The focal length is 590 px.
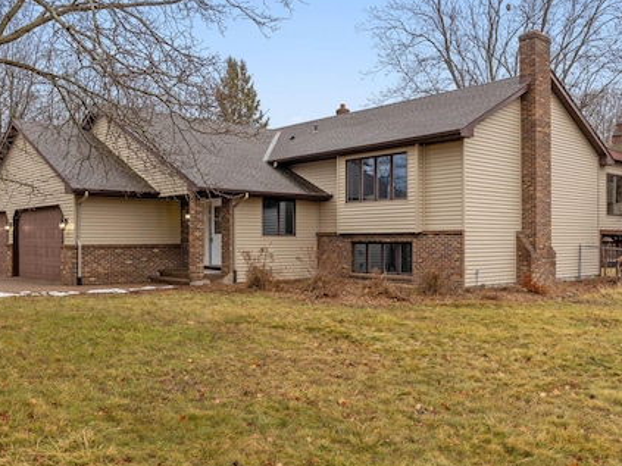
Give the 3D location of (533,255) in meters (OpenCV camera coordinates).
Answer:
(6.06, 0.60, 16.23)

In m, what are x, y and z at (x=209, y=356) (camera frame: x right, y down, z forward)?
(-1.29, 1.56, 7.43)

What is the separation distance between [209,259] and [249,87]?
938 inches

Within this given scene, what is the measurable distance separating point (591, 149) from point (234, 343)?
50.9 ft

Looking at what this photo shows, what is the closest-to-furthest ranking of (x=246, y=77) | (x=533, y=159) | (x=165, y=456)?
1. (x=165, y=456)
2. (x=533, y=159)
3. (x=246, y=77)

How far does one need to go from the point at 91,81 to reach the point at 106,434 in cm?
375

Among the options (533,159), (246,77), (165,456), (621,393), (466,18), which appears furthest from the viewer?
(246,77)

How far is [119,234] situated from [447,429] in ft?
47.3

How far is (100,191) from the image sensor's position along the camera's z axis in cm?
1651

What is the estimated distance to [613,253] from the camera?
2005cm

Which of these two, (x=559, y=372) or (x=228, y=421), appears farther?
(x=559, y=372)

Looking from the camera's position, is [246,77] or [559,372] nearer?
[559,372]

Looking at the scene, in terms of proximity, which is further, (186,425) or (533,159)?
(533,159)

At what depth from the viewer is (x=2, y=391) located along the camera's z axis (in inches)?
229

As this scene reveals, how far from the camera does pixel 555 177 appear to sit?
58.1 feet

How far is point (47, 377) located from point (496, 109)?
514 inches

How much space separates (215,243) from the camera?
18.4 m

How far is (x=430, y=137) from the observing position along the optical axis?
595 inches

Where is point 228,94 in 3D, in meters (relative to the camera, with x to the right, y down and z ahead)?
(-1.00, -1.67, 7.04)

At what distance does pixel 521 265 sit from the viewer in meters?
16.5

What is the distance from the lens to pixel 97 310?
10847 millimetres

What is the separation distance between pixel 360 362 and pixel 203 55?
408cm

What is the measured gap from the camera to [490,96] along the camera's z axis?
16560 mm
